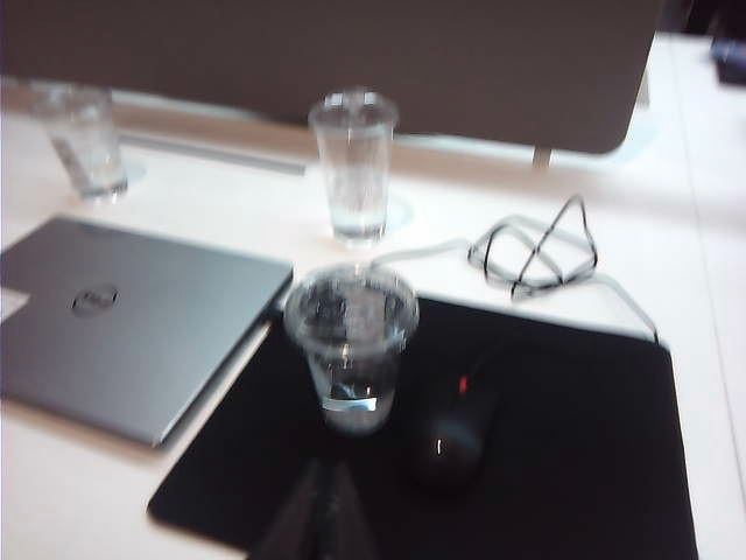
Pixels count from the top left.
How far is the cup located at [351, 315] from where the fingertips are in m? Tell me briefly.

About 0.279 m from the cup located at [351, 315].

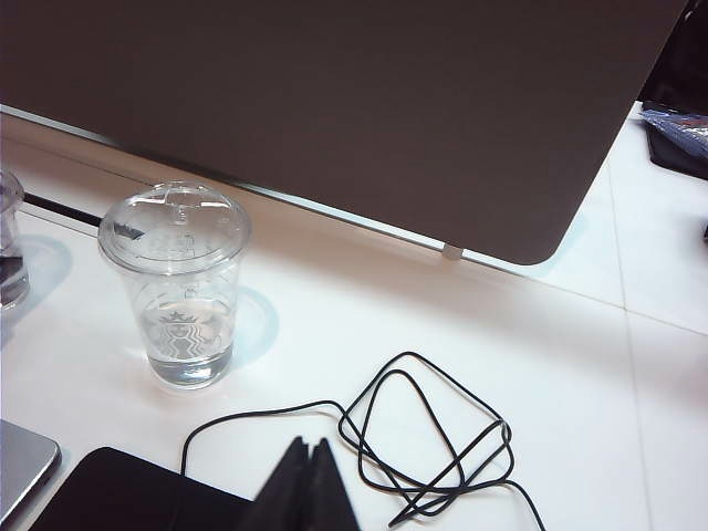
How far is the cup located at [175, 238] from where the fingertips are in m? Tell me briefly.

About 0.266 m from the cup located at [175, 238].

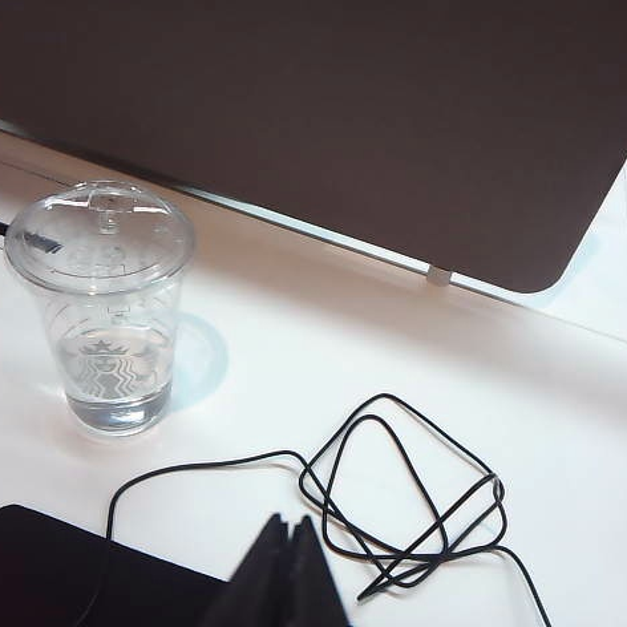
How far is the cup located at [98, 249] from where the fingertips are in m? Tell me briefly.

About 0.268 m from the cup.

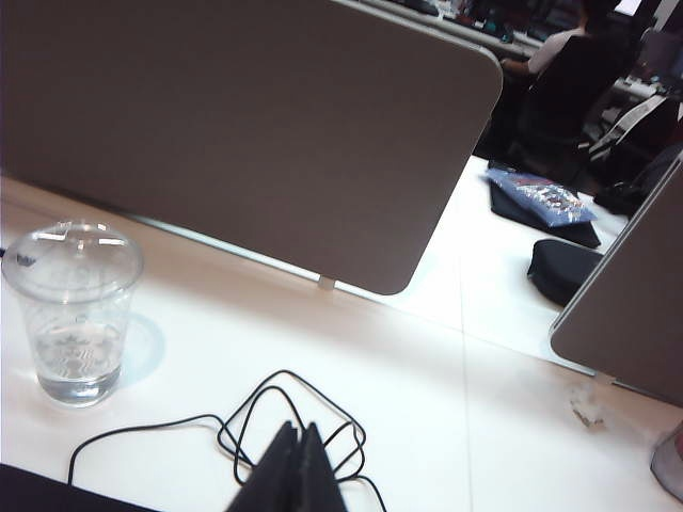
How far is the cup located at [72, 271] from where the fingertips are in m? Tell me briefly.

About 0.333 m from the cup.

